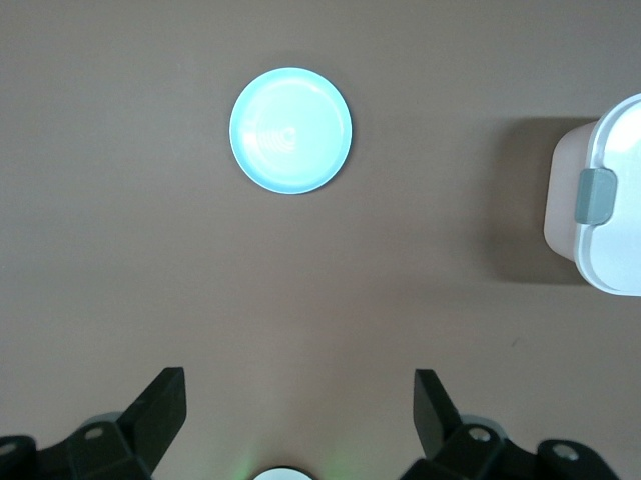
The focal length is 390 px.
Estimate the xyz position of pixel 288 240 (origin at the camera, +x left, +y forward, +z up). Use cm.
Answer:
(5.7, 63.6, 0.6)

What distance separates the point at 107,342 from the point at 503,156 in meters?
0.736

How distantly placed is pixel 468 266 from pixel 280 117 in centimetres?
38.0

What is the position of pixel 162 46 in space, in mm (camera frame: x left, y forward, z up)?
(248, 592, 305)

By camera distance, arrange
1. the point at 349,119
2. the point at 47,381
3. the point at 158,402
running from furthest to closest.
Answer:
the point at 47,381 > the point at 349,119 > the point at 158,402

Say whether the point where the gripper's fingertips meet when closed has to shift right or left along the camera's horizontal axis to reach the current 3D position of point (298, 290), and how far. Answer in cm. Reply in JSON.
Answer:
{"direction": "left", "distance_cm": 3.1}

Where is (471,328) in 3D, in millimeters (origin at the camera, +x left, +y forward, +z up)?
(-247, 646, -141)

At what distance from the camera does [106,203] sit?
640 mm

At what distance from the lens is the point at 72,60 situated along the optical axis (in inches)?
23.73

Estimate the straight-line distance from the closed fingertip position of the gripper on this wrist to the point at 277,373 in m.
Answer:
0.544

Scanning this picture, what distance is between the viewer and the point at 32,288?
0.675m

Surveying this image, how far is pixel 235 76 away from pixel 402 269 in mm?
401

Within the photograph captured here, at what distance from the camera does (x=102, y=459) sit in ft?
0.303

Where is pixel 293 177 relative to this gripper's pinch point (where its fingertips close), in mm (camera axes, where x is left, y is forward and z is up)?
(36, 447, 167)

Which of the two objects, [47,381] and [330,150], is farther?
[47,381]

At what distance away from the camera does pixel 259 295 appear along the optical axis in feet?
2.148

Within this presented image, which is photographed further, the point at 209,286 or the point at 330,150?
the point at 209,286

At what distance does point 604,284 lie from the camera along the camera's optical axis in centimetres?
46.9

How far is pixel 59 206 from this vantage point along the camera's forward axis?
2.119 feet

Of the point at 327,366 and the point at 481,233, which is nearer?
the point at 481,233

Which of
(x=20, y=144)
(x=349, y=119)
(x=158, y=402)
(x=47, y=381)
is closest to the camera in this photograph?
(x=158, y=402)

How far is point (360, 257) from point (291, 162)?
0.614ft

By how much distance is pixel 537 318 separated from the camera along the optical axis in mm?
638

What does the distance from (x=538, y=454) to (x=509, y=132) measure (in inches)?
23.03

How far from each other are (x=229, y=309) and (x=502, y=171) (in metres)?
0.495

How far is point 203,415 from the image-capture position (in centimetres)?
70.2

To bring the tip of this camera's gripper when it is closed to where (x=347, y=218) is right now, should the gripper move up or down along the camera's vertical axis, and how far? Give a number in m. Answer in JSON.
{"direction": "up", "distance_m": 0.104}
